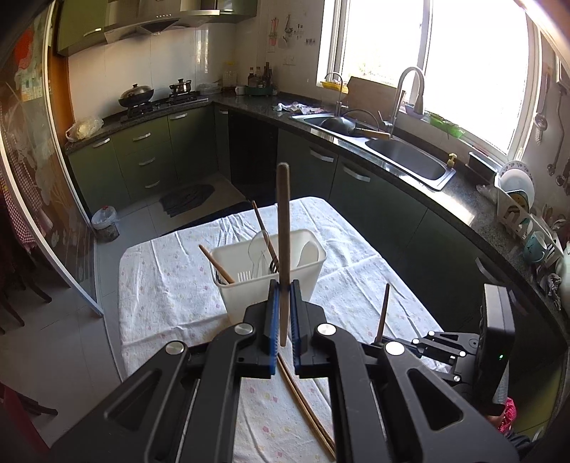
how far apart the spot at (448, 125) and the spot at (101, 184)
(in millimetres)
2363
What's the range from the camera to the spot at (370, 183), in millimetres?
753
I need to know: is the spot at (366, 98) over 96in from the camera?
no
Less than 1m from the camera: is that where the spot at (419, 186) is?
yes
